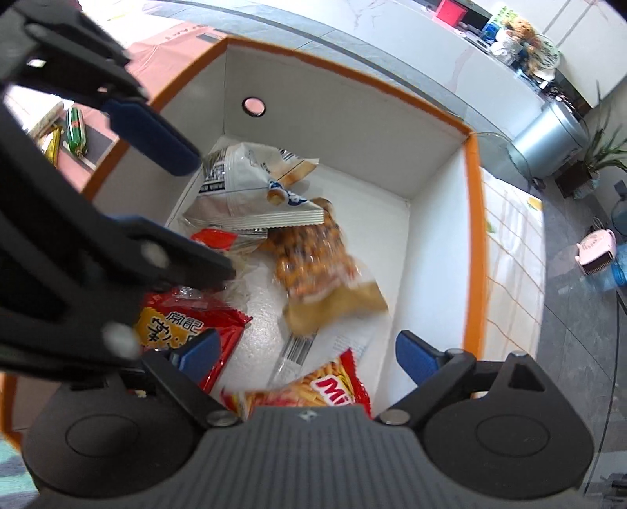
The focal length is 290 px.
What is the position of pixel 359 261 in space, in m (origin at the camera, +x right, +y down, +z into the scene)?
(0.043, -0.002, 0.255)

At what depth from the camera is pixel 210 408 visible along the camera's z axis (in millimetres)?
57

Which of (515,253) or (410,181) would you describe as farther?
(515,253)

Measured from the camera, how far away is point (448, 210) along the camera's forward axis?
0.205m

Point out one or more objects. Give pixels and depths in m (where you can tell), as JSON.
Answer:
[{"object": "box", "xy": [473, 219], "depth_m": 0.169}, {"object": "nut pack", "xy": [314, 258], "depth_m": 0.224}, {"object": "Mimi bag", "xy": [332, 387]}]

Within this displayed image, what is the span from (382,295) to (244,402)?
0.144 metres

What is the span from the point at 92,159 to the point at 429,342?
35.1 centimetres

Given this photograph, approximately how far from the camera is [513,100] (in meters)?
1.019

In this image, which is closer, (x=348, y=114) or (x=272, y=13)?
(x=348, y=114)

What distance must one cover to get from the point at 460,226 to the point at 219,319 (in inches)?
7.19

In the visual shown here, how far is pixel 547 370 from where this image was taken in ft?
2.447

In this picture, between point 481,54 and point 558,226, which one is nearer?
point 481,54

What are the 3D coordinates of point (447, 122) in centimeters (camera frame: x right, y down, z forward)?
(11.0, -11.4, 19.8)

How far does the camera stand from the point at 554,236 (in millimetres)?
1013

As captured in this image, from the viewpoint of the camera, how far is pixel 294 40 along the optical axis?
1.054 metres

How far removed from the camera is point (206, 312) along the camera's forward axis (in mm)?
203

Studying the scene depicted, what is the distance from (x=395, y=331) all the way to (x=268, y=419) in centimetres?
19.6

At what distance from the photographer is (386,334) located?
9.38 inches
